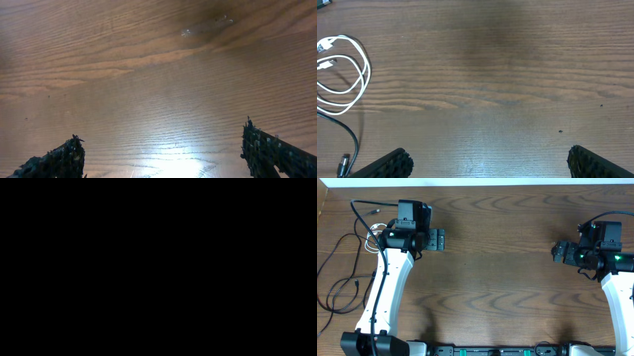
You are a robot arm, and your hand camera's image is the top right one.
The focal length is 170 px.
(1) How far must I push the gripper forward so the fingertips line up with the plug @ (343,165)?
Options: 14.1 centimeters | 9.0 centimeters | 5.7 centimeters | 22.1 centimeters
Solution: 14.1 centimeters
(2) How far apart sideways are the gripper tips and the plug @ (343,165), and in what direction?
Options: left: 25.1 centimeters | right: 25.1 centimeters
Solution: left: 25.1 centimeters
